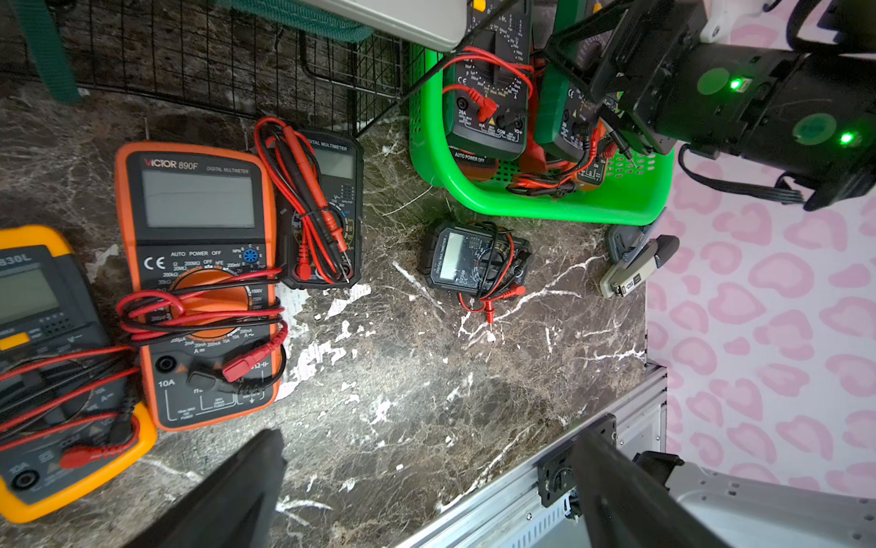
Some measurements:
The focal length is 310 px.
[request] If the column index for the black multimeter at (339, 153) were accidentally copied from the orange multimeter at (205, 326), would it be too small or too large, with columns numbered left to right?
[reply] Too small
[request] Which side of the black multimeter at (339, 153) is the inner side, facing the yellow multimeter at (68, 385), in the image, left or right?
[reply] Left
[request] If the image were displayed upside down on a monitor, which of the yellow multimeter at (68, 385) or the black multimeter at (339, 153) would a viewer see further up the screen?
[reply] The yellow multimeter
[request] Trimming the image from the bottom edge upward, which of the black multimeter at (339, 153) or the orange multimeter at (205, 326) stays visible longer?
[reply] The black multimeter
[request] Tap the yellow multimeter at (68, 385) on its right side, camera view. Does the yellow multimeter at (68, 385) end up closer or farther, relative to the orange multimeter at (205, 326)?
[reply] Farther
